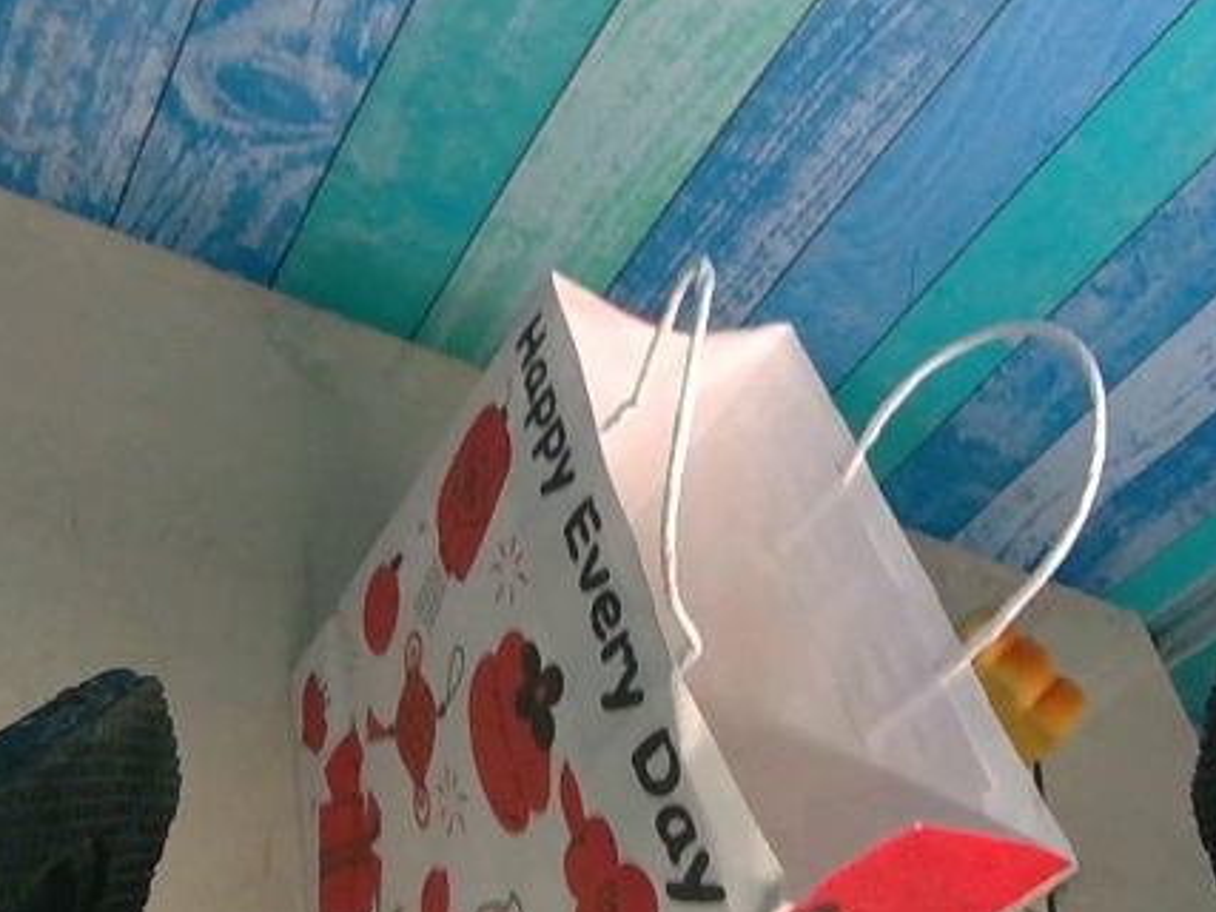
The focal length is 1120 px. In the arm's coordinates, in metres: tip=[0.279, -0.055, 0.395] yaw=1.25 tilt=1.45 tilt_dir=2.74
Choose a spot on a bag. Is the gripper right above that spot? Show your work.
Bag: pixel (616, 736)
Spot straight below the gripper: below the picture
Error right in the picture ≈ 0.077 m
Error up in the picture ≈ 0.116 m
Picture right, in the arm's axes = (cos(yaw), sin(yaw)) = (cos(1.25), sin(1.25)) = (0.315, 0.949)
Picture up, in the arm's axes = (-sin(yaw), cos(yaw)) = (-0.949, 0.315)
Move = error right * picture right + error up * picture up = 0.077 * (0.315, 0.949) + 0.116 * (-0.949, 0.315) = (-0.086, 0.110) m
New position = tip + move = (0.279, -0.055) + (-0.086, 0.110) = (0.193, 0.055) m
Distance to move = sqrt((-0.086)^2 + 0.110^2) = 0.140 m
Lined up (within 0.02 m)? 0.140 >= 0.02, so no
